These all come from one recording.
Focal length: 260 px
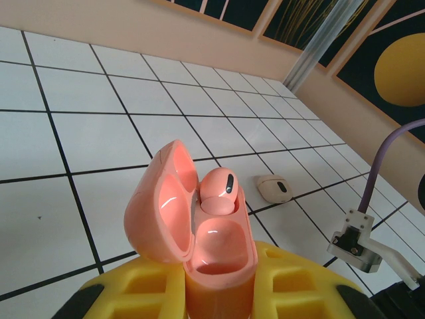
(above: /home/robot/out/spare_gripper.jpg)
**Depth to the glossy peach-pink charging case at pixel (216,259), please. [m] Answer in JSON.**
{"answer_m": 0.076}

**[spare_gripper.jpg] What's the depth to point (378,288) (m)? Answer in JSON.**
{"answer_m": 0.352}

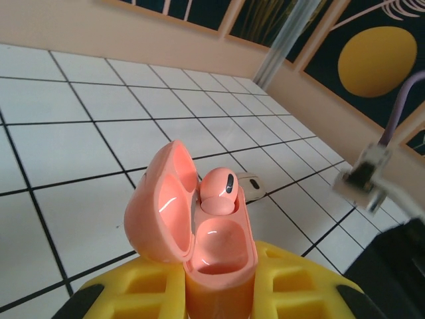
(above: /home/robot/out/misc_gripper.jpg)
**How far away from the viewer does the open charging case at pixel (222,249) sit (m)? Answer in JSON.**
{"answer_m": 0.079}

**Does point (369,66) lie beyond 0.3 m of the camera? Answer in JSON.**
{"answer": true}

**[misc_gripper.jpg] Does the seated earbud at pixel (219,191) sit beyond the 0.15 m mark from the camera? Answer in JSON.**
{"answer": false}

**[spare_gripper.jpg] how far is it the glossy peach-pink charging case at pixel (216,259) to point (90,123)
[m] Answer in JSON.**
{"answer_m": 0.306}

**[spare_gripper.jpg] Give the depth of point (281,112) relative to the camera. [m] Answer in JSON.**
{"answer_m": 0.660}

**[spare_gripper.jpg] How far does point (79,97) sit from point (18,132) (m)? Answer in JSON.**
{"answer_m": 0.102}

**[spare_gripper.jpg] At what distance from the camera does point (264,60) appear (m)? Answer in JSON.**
{"answer_m": 0.756}

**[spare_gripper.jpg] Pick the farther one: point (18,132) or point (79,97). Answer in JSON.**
{"answer": "point (79,97)"}

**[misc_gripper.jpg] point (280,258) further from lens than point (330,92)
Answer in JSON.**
{"answer": false}

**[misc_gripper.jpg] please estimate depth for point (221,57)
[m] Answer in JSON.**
{"answer_m": 0.726}

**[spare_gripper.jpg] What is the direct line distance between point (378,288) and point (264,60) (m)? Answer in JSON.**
{"answer_m": 0.618}

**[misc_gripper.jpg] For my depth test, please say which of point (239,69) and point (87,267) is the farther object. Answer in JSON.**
{"answer": "point (239,69)"}

